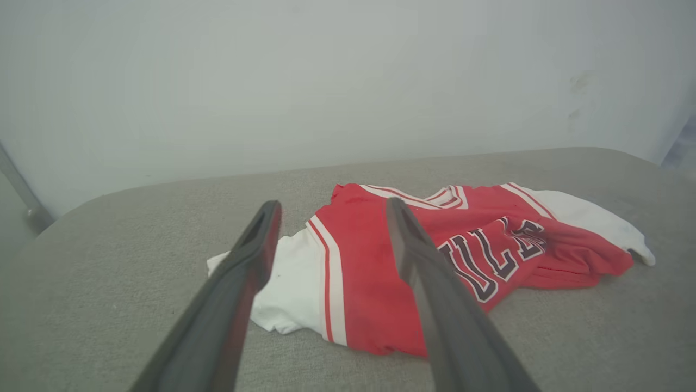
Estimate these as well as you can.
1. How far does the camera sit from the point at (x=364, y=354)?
7.9 inches
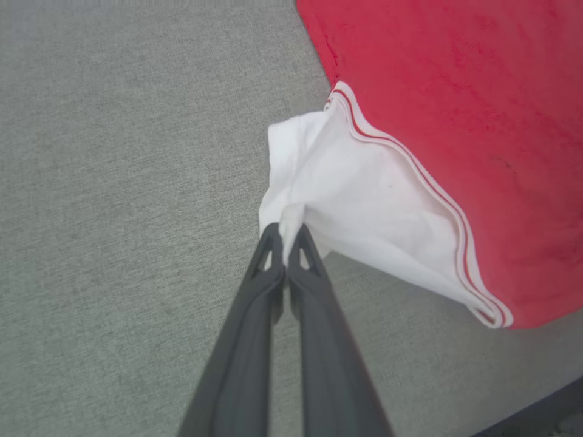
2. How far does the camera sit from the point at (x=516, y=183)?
7.0 inches
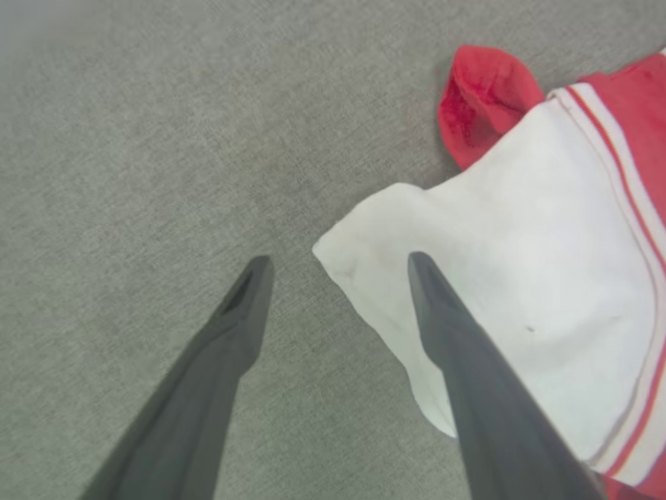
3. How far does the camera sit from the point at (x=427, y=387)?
5.4 inches
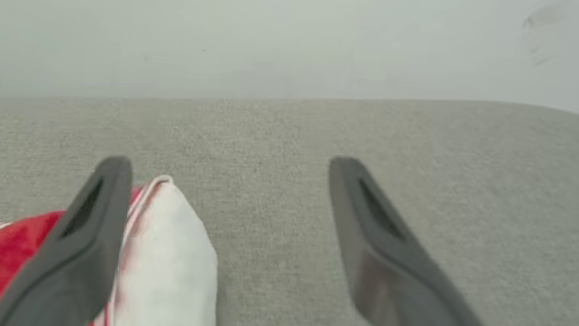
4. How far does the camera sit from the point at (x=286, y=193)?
11.3 inches
